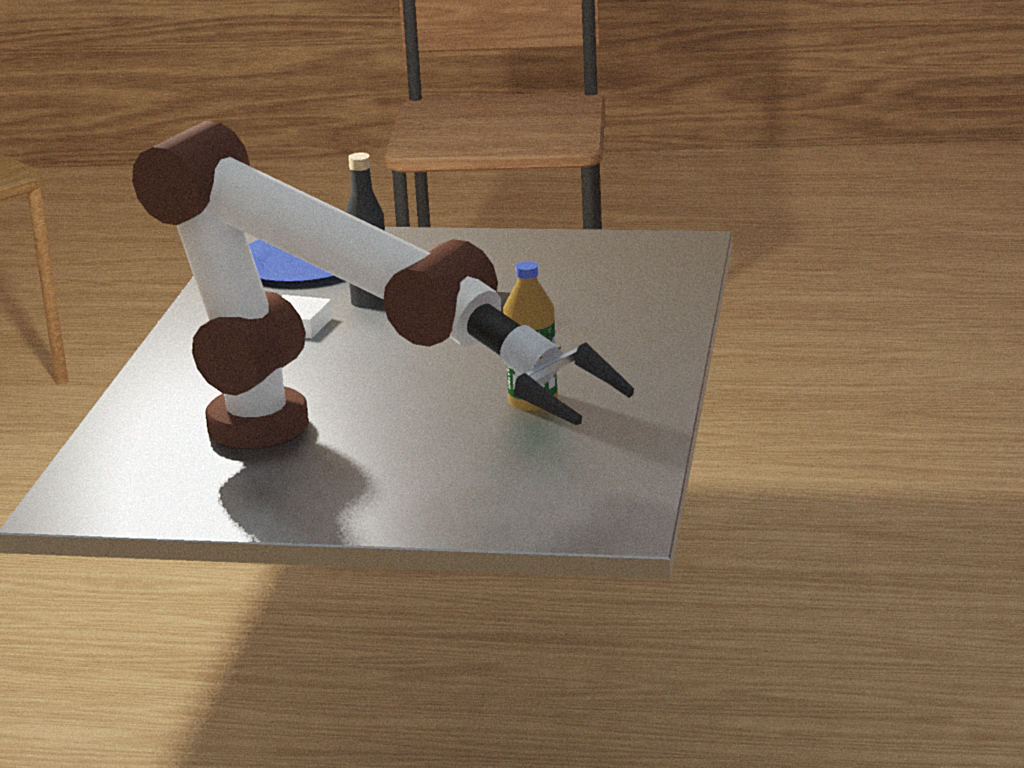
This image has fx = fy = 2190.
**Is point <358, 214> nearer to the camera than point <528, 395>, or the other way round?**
point <528, 395>

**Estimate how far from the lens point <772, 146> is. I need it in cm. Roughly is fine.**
574

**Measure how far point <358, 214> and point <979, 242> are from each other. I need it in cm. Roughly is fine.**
224

